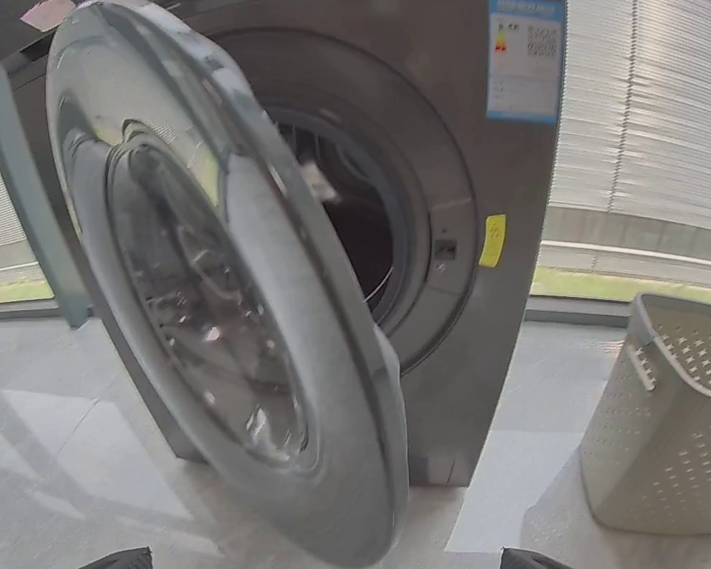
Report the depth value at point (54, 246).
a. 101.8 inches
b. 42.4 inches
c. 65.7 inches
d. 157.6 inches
b
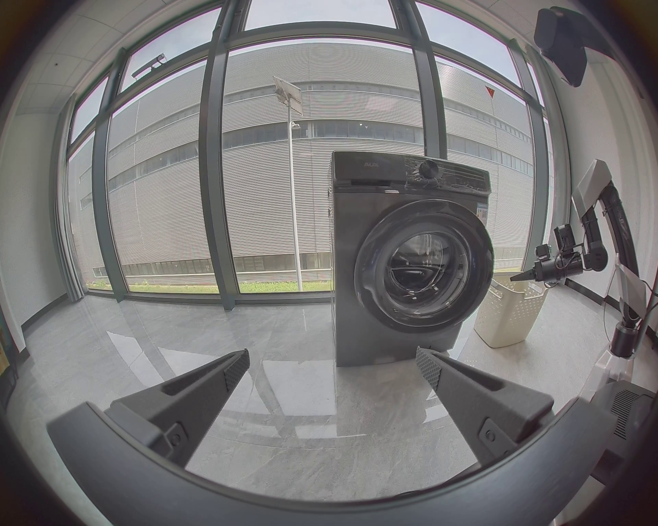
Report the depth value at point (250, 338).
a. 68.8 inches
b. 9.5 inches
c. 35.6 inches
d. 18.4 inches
c
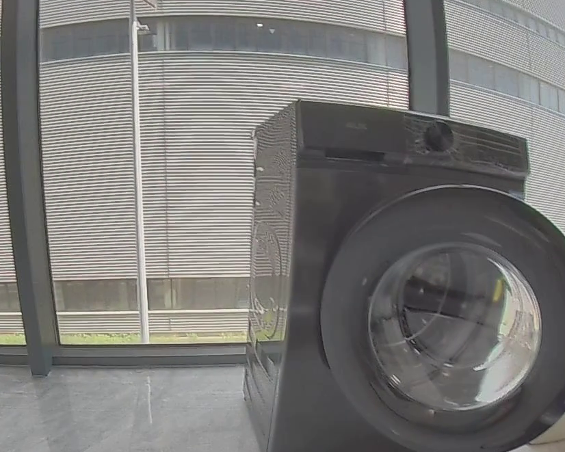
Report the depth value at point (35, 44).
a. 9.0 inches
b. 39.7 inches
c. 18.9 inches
b
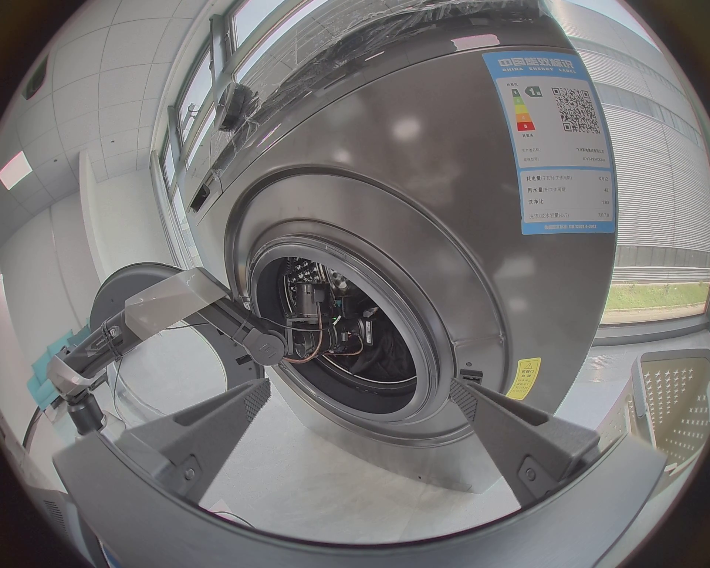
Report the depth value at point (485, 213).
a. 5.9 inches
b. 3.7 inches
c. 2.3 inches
b
